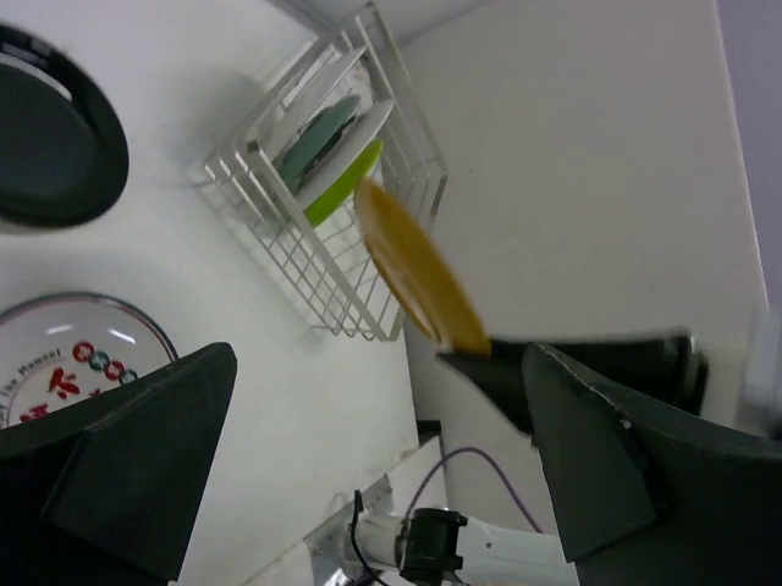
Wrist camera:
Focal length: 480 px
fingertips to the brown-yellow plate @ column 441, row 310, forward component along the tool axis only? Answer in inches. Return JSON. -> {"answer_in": 3.2}
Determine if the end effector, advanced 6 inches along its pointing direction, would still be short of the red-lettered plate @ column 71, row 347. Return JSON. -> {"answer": false}
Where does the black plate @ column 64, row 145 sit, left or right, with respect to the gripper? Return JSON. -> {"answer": "left"}
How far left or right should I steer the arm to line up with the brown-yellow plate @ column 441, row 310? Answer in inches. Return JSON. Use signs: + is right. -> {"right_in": 1.3}
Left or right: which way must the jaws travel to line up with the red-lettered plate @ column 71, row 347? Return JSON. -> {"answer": "left"}
